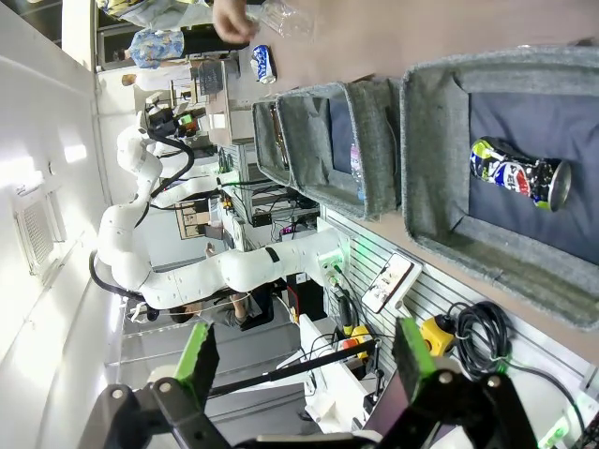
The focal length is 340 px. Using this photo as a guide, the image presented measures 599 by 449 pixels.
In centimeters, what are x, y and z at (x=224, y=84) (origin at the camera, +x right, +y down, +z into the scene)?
(-50.6, -94.7, 211.1)

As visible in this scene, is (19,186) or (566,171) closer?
(566,171)

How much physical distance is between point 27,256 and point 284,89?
263.7 centimetres

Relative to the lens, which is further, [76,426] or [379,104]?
[76,426]

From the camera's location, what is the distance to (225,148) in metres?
2.583

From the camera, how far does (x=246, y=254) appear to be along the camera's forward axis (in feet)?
3.324

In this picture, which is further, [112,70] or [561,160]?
[112,70]

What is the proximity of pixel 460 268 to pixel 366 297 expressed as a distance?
46.1cm

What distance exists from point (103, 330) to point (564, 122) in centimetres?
460.0

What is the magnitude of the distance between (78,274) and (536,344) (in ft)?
13.412

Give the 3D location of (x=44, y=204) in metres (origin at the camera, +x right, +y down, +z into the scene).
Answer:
(-2.530, -0.210, 2.663)

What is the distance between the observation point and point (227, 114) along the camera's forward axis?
2151mm

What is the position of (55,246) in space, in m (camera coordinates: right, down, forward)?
(-2.521, 0.219, 2.838)

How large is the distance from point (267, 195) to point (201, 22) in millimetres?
1668

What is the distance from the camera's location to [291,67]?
2.841ft

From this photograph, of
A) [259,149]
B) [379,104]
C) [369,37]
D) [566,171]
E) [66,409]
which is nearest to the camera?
[566,171]

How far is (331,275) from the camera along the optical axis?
1.072 meters

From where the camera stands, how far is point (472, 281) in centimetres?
41.9

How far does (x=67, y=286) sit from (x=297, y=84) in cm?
331.0

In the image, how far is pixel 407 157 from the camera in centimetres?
39.1

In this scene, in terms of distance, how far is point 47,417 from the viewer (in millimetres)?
1799

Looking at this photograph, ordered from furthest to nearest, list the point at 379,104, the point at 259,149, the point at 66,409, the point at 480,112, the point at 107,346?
the point at 107,346
the point at 66,409
the point at 259,149
the point at 379,104
the point at 480,112

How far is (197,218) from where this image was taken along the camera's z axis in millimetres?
3439
